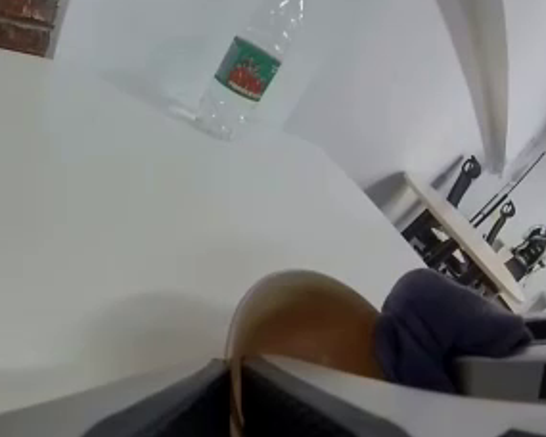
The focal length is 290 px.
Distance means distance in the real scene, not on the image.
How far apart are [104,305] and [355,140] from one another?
3.809 feet

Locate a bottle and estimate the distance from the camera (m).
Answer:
(251, 60), 0.300 m

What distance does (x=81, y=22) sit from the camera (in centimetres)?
25.0

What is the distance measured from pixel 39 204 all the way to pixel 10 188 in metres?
0.02

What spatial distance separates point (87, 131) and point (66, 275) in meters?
0.15

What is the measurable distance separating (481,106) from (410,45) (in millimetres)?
1150

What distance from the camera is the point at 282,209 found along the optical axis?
0.32 metres

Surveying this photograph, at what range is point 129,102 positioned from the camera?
0.960ft

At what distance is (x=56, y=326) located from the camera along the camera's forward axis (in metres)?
0.11

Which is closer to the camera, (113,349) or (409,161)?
(113,349)

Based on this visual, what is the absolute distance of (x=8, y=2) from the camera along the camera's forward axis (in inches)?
10.58

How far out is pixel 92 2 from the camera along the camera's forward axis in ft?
0.80

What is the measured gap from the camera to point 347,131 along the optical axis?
42.33 inches

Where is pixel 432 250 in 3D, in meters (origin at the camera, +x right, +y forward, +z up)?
(1.186, 2.075, -0.232)

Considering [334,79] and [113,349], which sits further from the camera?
[334,79]

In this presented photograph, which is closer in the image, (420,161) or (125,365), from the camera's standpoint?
(125,365)

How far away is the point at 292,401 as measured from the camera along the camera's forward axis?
0.08m

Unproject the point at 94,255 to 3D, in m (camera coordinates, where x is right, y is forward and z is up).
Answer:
(-0.102, 0.146, -0.022)
